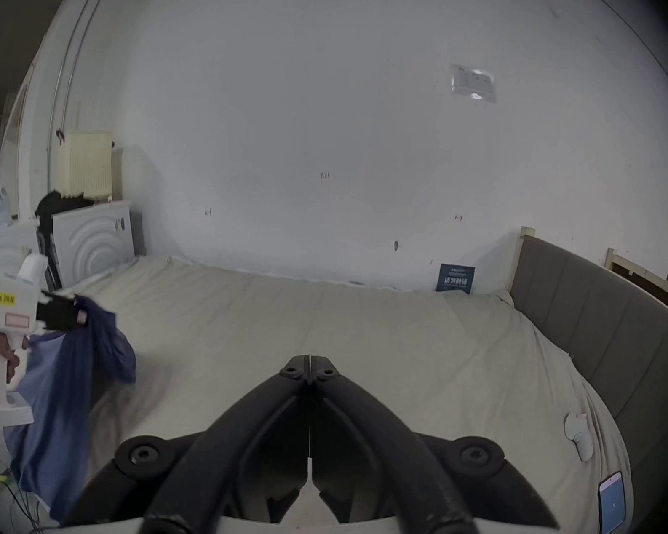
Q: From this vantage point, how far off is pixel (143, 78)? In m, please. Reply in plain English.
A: The camera is separated from pixel (143, 78) by 0.907 m.
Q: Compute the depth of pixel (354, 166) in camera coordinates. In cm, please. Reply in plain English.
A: The distance between the lens and pixel (354, 166) is 97.4 cm.
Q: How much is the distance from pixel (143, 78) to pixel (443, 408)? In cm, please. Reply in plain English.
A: Straight-line distance, pixel (143, 78) to pixel (443, 408): 222.8 cm.
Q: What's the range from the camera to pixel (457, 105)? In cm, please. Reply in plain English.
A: The camera sees pixel (457, 105) at a depth of 81.1 cm.
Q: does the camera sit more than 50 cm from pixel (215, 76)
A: Yes
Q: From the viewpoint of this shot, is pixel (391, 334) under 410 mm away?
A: No
